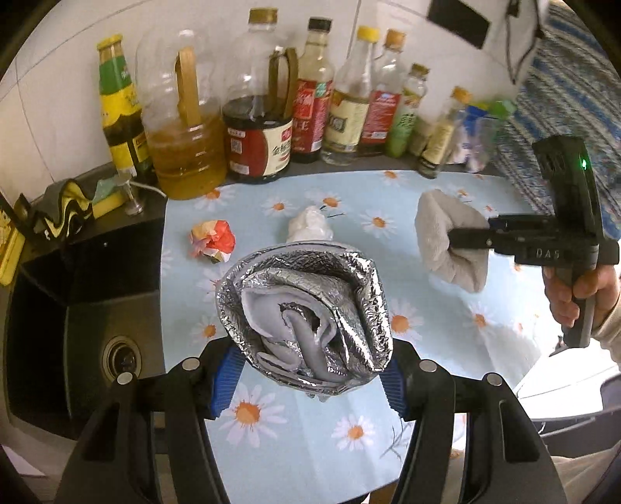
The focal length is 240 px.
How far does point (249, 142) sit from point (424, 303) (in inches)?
12.08

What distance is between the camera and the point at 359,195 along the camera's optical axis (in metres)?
0.363

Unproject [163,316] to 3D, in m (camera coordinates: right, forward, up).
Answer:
(-0.162, 0.221, -0.063)

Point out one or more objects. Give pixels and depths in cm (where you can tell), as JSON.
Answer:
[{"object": "black sink", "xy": [78, 310]}, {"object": "daisy-print mat", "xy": [349, 445], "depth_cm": 17.7}, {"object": "crumpled white wad", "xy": [310, 225], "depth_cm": 26.7}, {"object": "folded silver foil bag", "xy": [306, 310], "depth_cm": 8.2}]

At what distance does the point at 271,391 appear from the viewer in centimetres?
20.0

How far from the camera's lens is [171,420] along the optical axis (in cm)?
4.6

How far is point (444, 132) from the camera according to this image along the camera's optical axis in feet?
1.117

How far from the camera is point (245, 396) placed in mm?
193

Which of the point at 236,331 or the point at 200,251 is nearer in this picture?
the point at 236,331

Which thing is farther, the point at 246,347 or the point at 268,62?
the point at 268,62

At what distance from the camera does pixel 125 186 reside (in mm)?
252

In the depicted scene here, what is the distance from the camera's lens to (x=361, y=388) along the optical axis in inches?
8.28

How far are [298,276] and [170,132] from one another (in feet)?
0.912

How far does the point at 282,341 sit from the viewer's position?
0.085 m

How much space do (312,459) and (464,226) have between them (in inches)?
10.08

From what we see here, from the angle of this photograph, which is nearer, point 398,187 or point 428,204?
point 428,204

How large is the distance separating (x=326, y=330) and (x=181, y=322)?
205mm

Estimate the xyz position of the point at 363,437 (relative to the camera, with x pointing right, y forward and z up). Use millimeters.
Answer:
(50, 182, -173)
